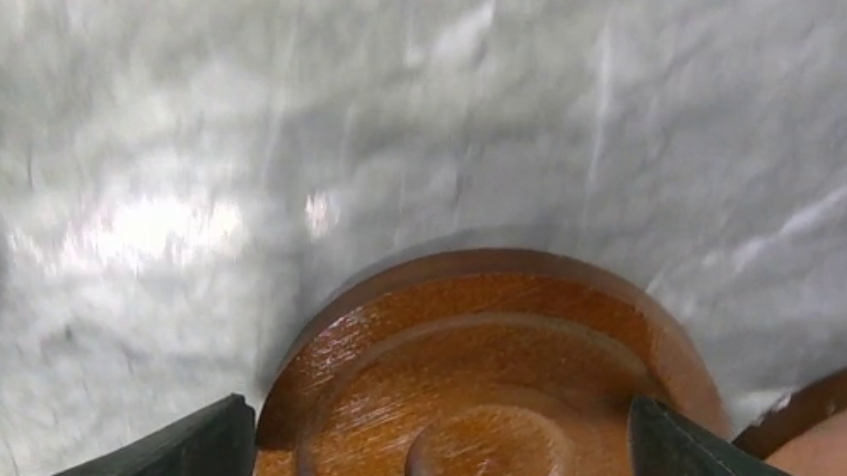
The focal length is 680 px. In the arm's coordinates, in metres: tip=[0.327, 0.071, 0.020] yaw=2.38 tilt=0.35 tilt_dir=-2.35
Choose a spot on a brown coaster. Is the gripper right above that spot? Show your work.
Brown coaster: pixel (444, 471)
Where the gripper would land: (440, 411)
Gap right in the picture ≈ 0.000 m
Gap up in the picture ≈ -0.016 m
Picture right, in the arm's axes = (cos(yaw), sin(yaw)) = (cos(2.38), sin(2.38)) = (-0.724, 0.690)
Picture up, in the arm's axes = (-sin(yaw), cos(yaw)) = (-0.690, -0.724)
Move = gap right × picture right + gap up × picture up = 0.000 × (-0.724, 0.690) + (-0.016) × (-0.690, -0.724) = (0.011, 0.012) m
Goal = tip + move = (0.327, 0.071) + (0.011, 0.012) = (0.338, 0.083) m
Distance to move = √(0.011² + 0.012²) = 0.016 m
Lined up (within 0.02 m)? 0.016 < 0.02, so yes
